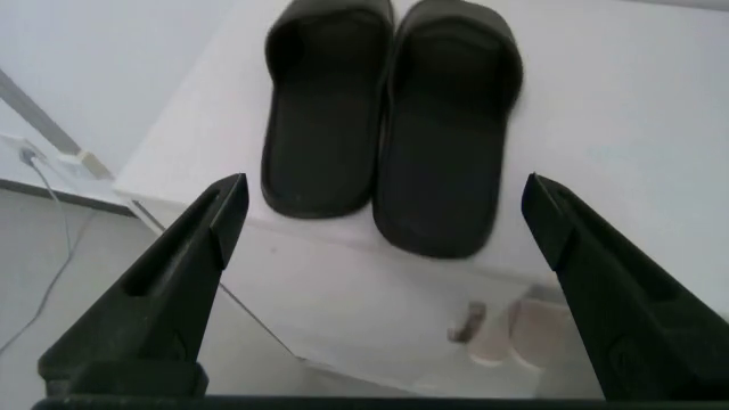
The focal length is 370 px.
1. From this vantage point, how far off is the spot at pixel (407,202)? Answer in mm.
231
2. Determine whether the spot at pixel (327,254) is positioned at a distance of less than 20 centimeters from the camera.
nope
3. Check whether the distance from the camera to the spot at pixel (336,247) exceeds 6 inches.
yep
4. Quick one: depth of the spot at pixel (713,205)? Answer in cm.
24.9
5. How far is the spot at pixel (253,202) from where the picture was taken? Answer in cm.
24.4
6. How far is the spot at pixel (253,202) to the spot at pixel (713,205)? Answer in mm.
311
